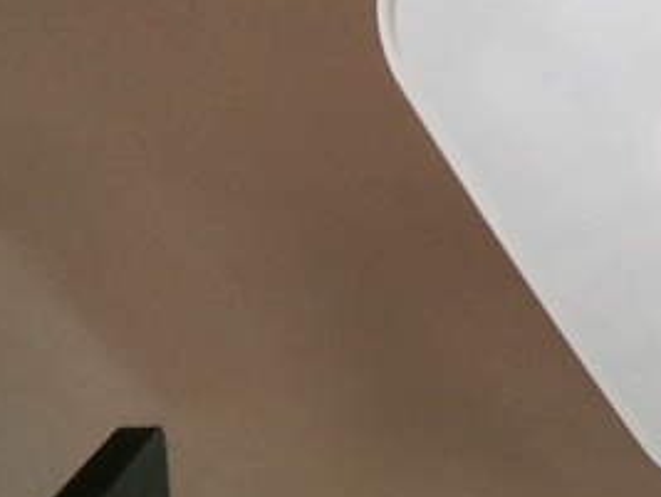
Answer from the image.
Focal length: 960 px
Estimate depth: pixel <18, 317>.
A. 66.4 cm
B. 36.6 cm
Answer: A
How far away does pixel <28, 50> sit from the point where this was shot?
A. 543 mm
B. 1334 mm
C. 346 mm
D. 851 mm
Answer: A
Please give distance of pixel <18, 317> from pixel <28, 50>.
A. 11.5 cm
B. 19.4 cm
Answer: B
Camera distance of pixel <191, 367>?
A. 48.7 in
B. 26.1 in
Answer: B
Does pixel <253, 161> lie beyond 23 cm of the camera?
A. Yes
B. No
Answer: A
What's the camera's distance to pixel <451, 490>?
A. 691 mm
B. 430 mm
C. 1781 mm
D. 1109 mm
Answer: A
